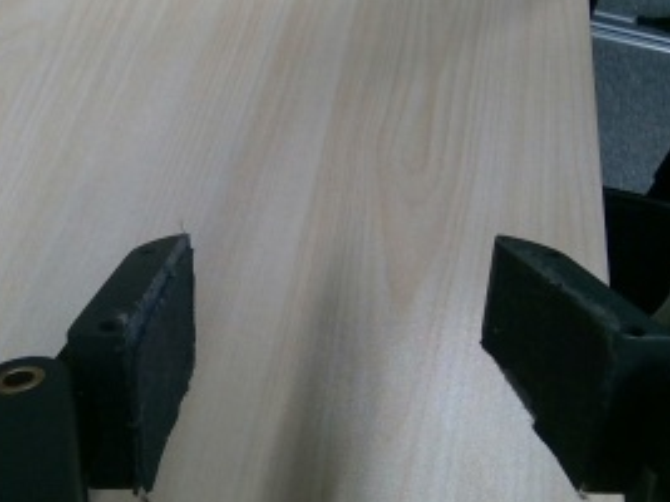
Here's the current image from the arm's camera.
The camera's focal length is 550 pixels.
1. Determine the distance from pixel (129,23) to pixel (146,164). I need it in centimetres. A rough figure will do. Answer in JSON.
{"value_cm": 7}
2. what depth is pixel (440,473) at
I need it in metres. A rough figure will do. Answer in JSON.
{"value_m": 0.15}
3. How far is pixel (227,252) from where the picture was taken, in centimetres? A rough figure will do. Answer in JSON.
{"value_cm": 18}
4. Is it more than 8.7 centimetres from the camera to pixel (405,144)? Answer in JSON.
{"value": true}
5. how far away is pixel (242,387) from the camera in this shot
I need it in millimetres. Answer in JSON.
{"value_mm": 158}
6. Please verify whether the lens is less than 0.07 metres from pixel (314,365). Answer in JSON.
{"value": false}
